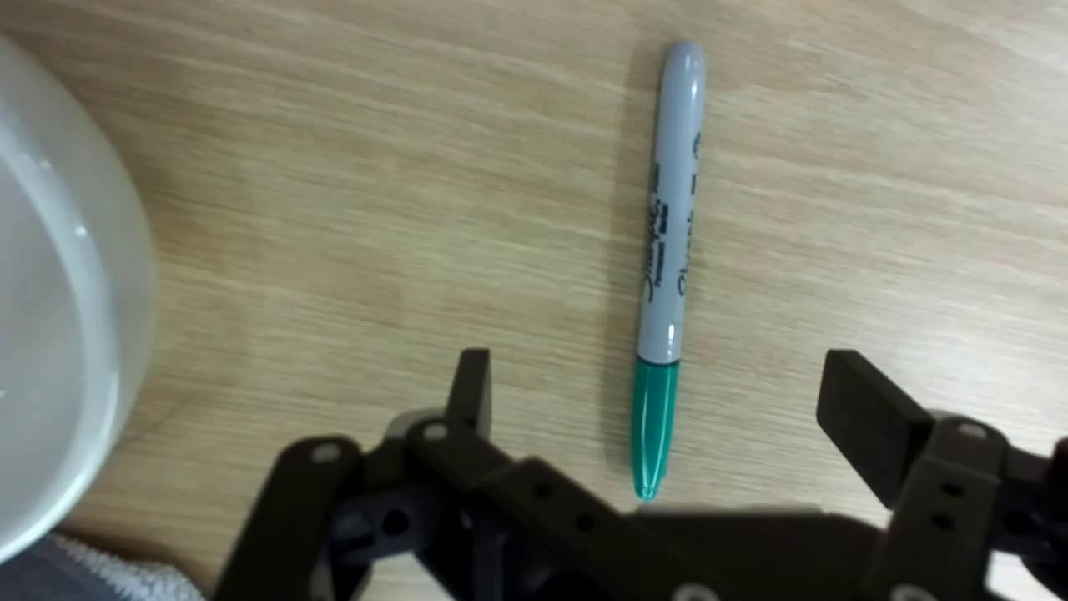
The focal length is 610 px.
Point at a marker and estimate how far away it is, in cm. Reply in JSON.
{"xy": [671, 218], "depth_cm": 15.6}
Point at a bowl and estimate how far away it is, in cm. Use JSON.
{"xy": [124, 258], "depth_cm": 10.9}
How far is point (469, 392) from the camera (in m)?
0.13
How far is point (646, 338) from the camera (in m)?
0.17
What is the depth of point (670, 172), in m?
0.15
